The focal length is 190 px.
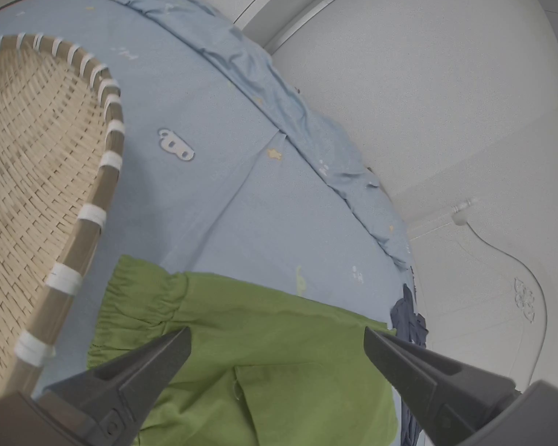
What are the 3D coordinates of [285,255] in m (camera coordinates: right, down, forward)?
(0.008, 0.042, 0.246)

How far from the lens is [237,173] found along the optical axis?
0.249 meters

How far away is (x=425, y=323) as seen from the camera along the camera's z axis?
27.30 inches

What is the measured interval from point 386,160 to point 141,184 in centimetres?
168.2

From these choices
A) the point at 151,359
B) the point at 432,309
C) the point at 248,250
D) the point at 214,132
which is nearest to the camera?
the point at 151,359

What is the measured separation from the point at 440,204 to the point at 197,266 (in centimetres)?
159.9

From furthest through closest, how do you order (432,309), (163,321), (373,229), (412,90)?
(412,90), (432,309), (373,229), (163,321)

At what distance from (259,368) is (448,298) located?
1.095m

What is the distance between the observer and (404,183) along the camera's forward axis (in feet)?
4.914

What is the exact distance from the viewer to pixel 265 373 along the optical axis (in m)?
0.128

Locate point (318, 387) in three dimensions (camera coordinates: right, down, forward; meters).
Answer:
(0.041, 0.167, 0.149)

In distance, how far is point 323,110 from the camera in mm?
1274

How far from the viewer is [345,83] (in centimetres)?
112.1

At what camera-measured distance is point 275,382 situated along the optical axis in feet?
0.414

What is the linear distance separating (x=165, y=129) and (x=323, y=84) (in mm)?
1368

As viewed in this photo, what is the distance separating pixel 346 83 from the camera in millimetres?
1118

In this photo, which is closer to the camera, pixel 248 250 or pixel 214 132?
pixel 248 250

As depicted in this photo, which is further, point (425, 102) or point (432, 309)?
point (425, 102)

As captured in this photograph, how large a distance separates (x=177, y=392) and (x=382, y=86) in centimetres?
165.0

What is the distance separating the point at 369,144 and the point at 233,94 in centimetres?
133.0

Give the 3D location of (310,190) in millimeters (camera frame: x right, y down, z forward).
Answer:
(65, -68, 393)

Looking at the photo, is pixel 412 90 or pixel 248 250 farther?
pixel 412 90

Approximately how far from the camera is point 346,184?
0.516 metres
